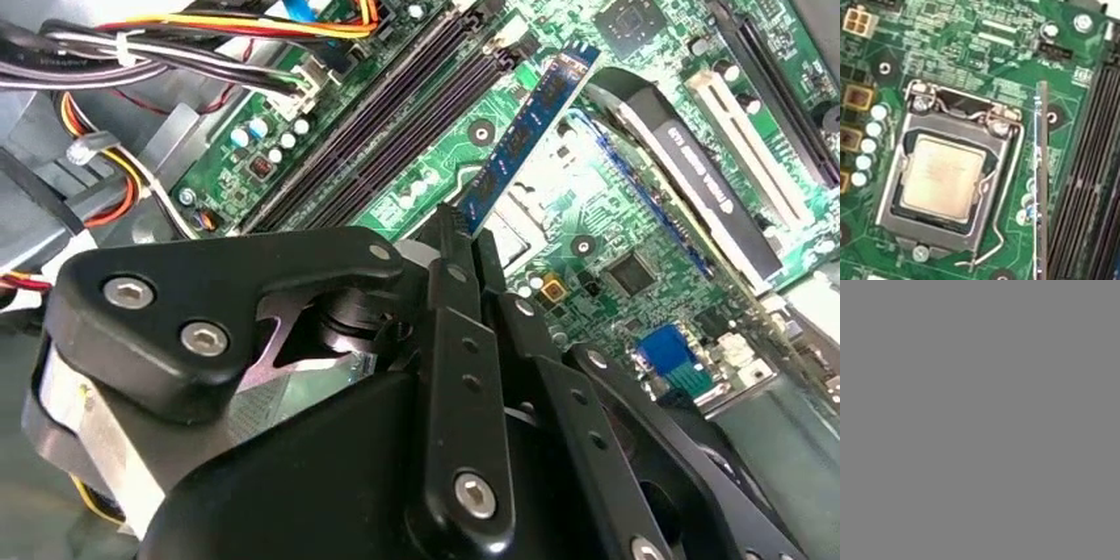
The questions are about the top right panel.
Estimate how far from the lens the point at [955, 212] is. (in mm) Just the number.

244

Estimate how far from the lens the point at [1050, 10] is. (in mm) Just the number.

241

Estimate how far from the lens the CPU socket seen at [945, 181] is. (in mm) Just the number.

243

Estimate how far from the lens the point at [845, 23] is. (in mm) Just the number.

231

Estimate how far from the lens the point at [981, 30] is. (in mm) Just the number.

242

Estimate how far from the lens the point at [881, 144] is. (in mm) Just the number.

246

